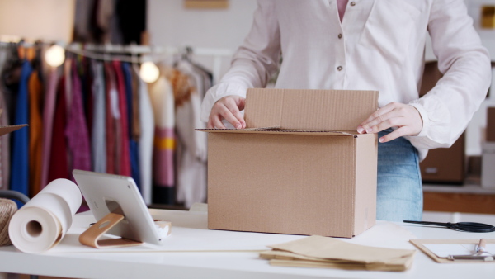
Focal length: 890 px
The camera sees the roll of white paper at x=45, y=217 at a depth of 1.90 meters.
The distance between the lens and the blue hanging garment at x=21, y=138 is 4.45 meters.
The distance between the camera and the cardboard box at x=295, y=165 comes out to 2.03 meters.
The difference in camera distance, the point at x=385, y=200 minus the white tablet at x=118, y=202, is 0.52 meters.
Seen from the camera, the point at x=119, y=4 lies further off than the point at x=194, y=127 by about 1.03 meters.
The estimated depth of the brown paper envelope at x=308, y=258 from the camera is 1.79 meters.
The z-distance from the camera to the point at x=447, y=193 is 4.04 meters.
